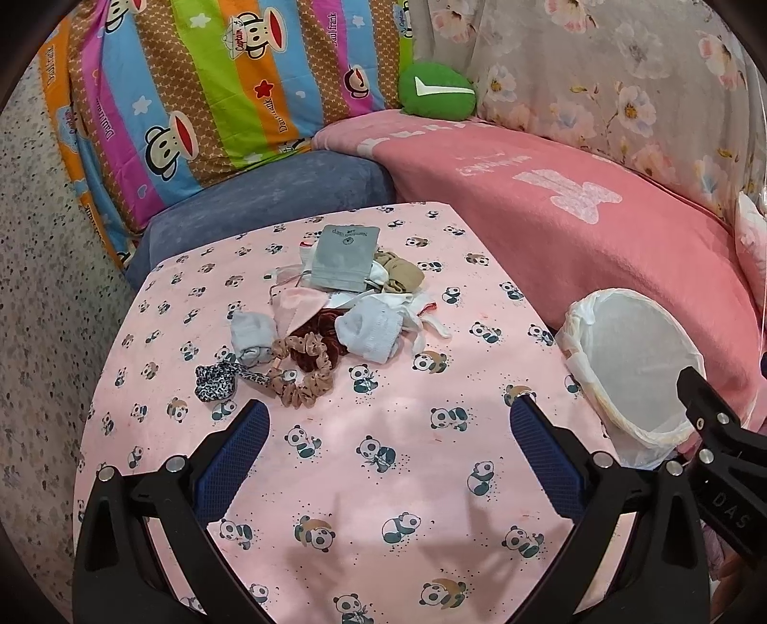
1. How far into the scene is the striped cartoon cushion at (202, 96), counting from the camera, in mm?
Somewhere near 576 mm.
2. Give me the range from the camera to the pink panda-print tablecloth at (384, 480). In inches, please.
I'd estimate 8.8 in.
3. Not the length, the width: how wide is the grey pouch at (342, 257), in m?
About 0.073 m, judging by the image.
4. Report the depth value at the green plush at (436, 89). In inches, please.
The green plush at (436, 89) sits about 39.3 in away.
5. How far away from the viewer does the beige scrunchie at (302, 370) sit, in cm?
It's 30.5 cm away.
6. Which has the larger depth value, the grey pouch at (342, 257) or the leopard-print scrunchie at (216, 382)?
Farther: the grey pouch
